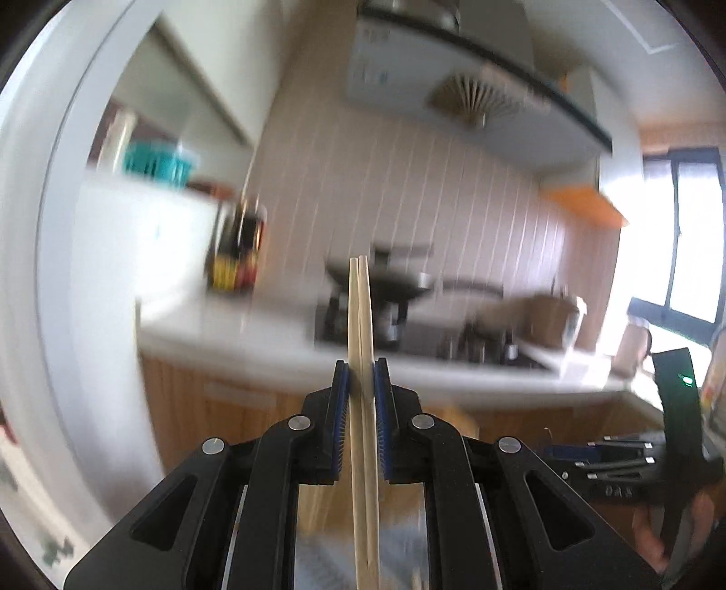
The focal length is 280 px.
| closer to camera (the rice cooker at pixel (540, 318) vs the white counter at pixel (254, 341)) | The white counter. |
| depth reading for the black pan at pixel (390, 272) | 641 mm. |
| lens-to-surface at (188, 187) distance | 680 mm. |
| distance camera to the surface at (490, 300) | 1139 mm. |
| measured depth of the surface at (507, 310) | 1164 mm. |
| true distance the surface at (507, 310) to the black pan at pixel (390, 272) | 806 mm. |
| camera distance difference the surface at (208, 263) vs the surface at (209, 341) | 286 mm. |
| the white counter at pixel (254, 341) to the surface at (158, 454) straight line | 417 mm. |
